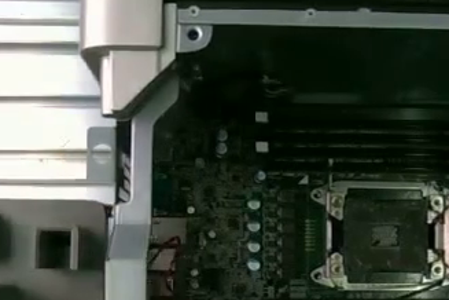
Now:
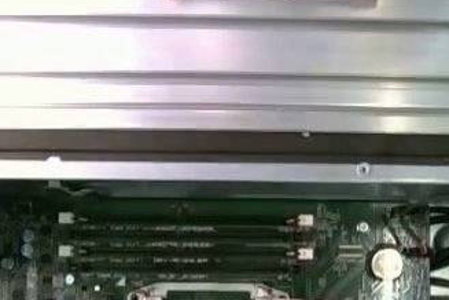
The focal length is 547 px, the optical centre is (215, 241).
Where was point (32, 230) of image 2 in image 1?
[225, 131]
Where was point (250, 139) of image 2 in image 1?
out of view
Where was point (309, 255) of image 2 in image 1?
out of view
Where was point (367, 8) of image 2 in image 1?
out of view
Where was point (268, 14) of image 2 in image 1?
out of view
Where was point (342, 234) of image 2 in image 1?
out of view
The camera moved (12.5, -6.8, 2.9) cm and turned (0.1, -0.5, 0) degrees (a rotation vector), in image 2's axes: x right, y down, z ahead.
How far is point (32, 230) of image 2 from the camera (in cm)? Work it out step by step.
Match in image 1: (225, 131)
Lens distortion: small
Without the rotation = (225, 131) rotated by (-0.1, 0.5, 0) degrees = (230, 132)
Disparity in x = 230 - 32 = 198 px
Pixels from centre = 230 - 215 = 15 px
Depth = (focal length * move right - pixels from centre * move ahead) / disparity = (547 * 12.5 - 15 * 2.9) / 198 = (6837.5 - 43.5) / 198 = 6794 / 198 = 34.3 cm
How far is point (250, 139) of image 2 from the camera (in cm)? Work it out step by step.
Match in image 1: out of view, so can't triangulate
Estimated depth ≈ 20.1 cm
